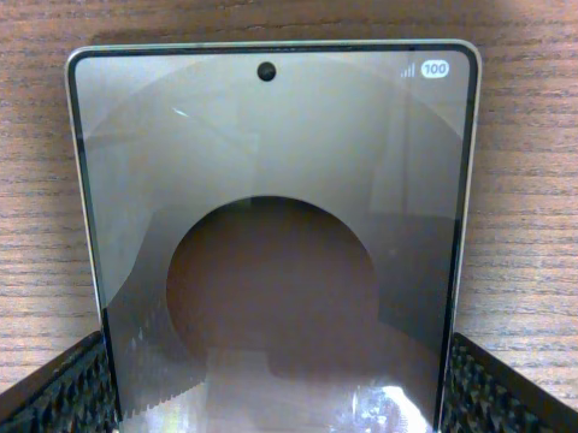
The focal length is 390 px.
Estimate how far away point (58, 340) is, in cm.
9.7
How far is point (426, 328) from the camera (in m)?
0.088
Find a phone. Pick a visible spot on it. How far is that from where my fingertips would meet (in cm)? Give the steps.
Where the fingertips would meet: at (281, 355), depth ≈ 9.5 cm
Phone: at (276, 152), depth ≈ 7.7 cm
Forward = object depth − fingertip depth = 7.7 − 9.5 = -1.8 cm
Right of the fingertips ≈ -0.1 cm
Down from the fingertips ≈ -4.7 cm
Distance = √(forward² + right² + down²) = √((-1.8)² + (-0.1)² + (-4.7)²) = 5.0 cm
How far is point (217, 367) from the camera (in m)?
0.091
